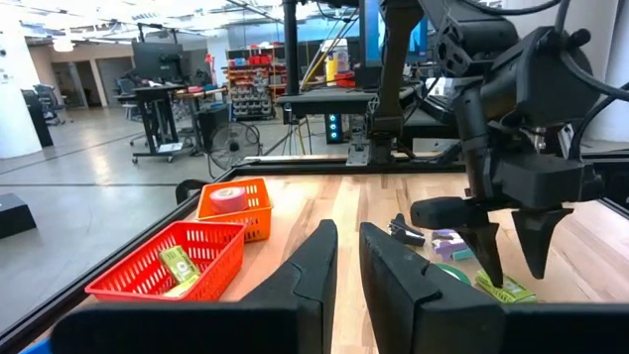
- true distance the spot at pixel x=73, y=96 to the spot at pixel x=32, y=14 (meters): 1.2
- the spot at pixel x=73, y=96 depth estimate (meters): 5.1
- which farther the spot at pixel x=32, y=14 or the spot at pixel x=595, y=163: spot at pixel x=32, y=14
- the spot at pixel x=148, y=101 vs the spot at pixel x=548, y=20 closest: spot at pixel x=548, y=20
